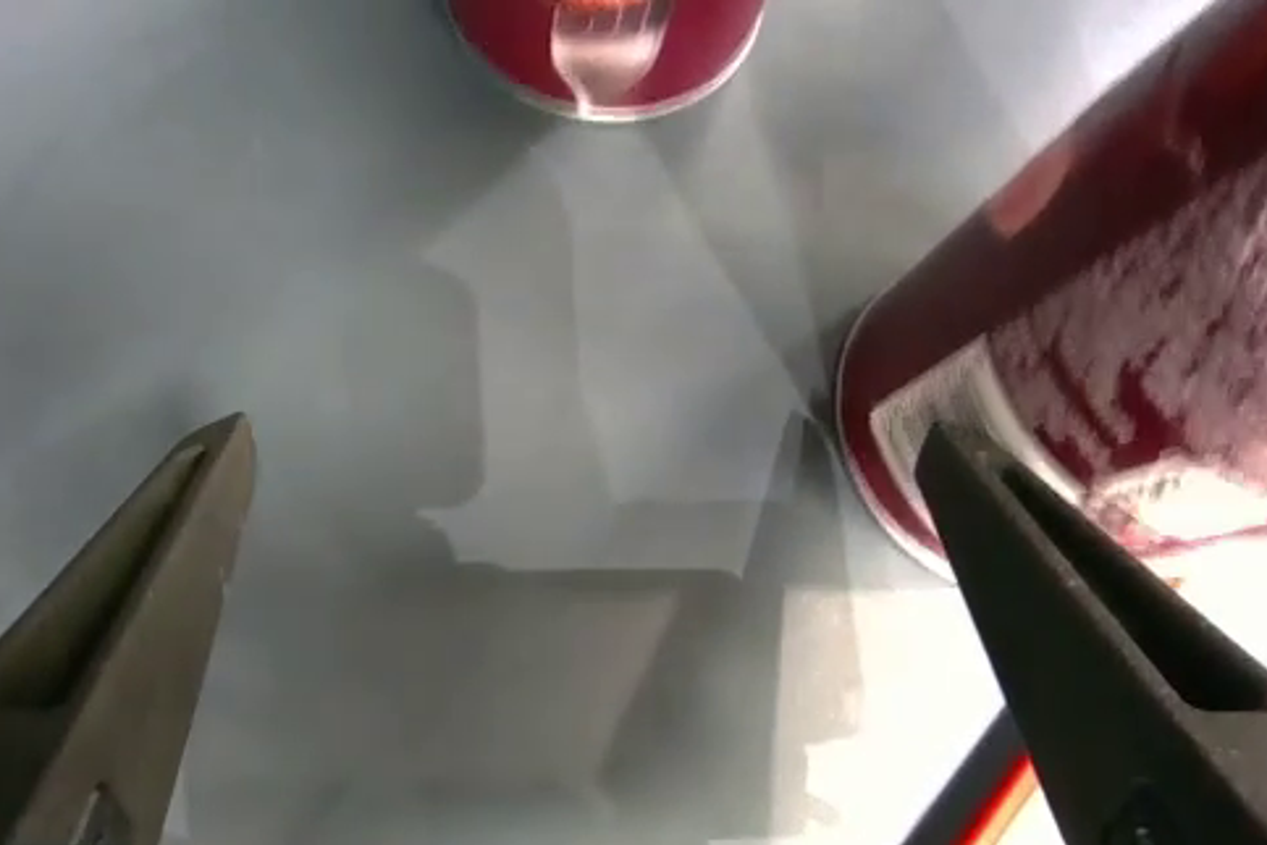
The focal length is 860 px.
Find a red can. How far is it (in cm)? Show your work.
Position in the image: (609, 61)
Edges: (481, 60), (743, 60)
Size in the image = 743 - 481 = 262 px
Actual size ≈ 5.2 cm
Distance = focal length · actual size / size in the image = 860 · 5.2 / 262 = 17.1 cm
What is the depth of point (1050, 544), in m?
0.10
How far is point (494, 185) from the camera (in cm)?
16.9
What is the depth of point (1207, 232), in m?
0.08
